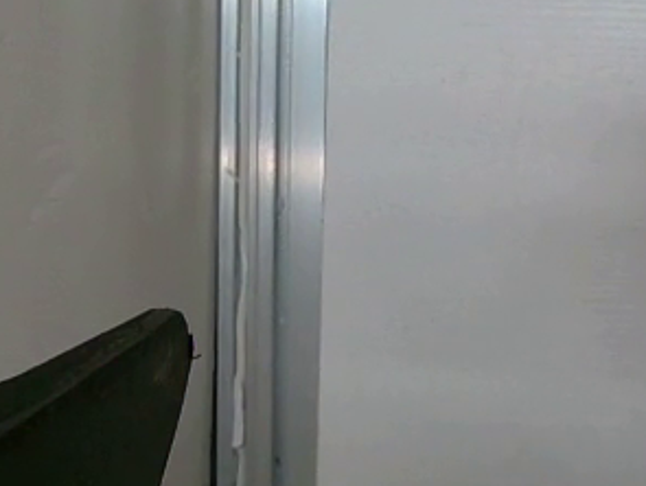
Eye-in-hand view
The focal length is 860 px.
measured depth of the aluminium rail at [277, 141]: 477 mm.
depth of the surface at [228, 327]: 511 mm.
the surface at [636, 110] z distance from camera: 383 mm.
